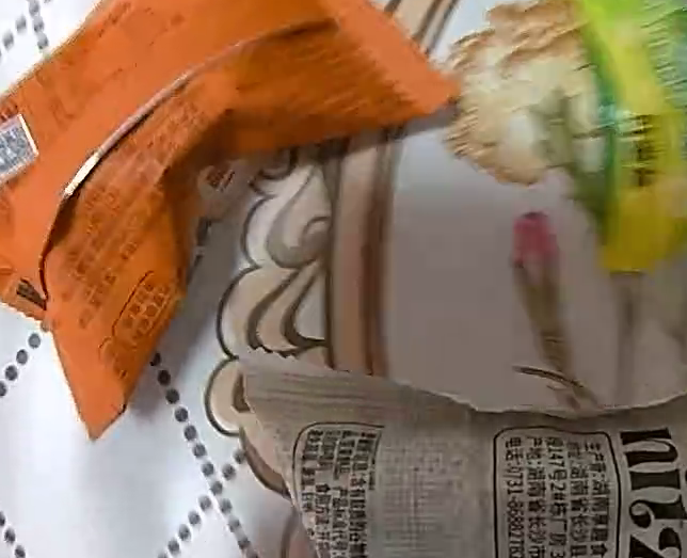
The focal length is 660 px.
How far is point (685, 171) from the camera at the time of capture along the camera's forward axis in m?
0.153

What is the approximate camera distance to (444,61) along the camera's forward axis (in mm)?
154

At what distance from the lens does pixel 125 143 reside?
138 mm

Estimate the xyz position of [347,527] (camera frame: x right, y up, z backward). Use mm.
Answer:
(0, -35, -90)

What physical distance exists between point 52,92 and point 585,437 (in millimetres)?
138

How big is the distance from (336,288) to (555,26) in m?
0.087

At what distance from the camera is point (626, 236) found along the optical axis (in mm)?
153

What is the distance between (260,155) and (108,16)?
0.054 metres

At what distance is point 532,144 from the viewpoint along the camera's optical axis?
154mm

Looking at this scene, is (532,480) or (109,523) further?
(109,523)

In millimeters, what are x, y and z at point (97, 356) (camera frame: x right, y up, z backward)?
(-54, -15, -135)

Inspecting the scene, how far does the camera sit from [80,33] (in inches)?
5.81

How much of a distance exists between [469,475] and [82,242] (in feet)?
0.317

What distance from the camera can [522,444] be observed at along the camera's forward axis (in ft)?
0.291

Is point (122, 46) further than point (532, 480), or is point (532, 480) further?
point (122, 46)

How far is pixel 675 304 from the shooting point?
153 mm
